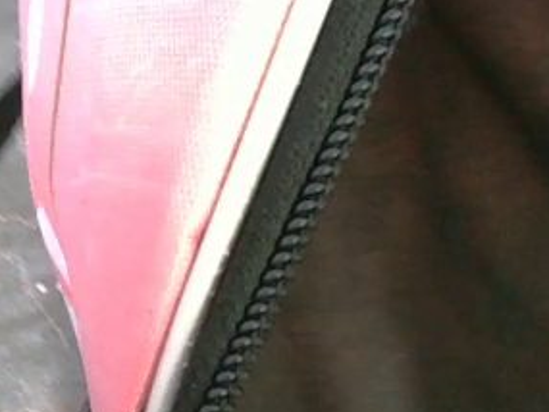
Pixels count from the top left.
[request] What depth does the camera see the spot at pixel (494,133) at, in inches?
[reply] 14.1
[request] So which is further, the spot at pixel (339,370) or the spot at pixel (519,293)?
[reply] spot at pixel (519,293)
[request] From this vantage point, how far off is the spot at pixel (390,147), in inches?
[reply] 13.3
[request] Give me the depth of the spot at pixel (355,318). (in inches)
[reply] 12.0
